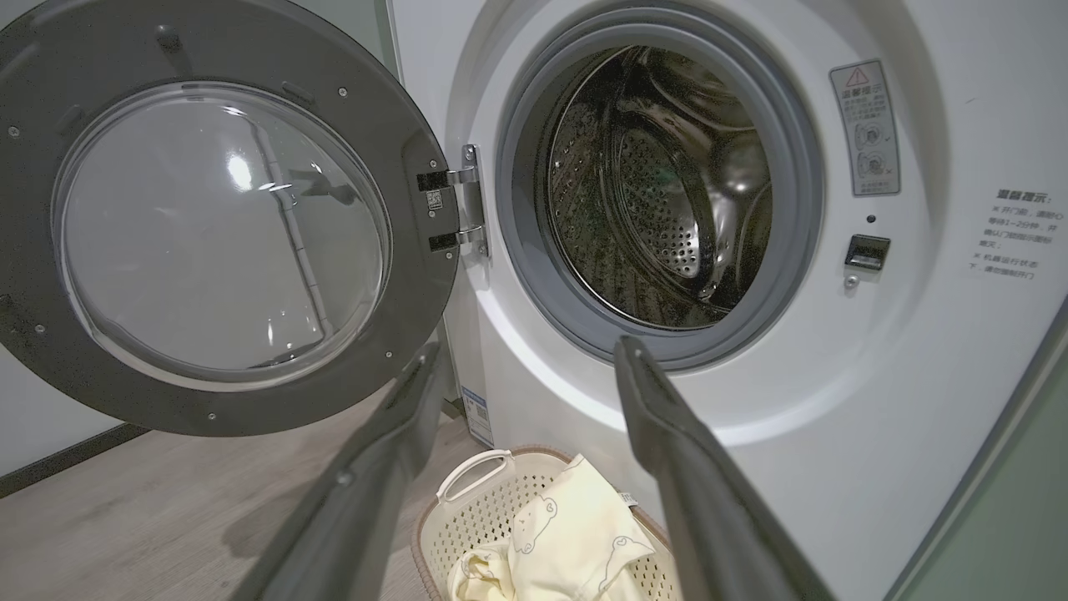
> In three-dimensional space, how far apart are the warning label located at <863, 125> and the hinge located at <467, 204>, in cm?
39.7 centimeters
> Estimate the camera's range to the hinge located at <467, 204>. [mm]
519 millimeters
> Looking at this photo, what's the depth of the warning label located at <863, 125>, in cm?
24.4 centimeters
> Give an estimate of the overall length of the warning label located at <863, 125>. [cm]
8.2 centimeters
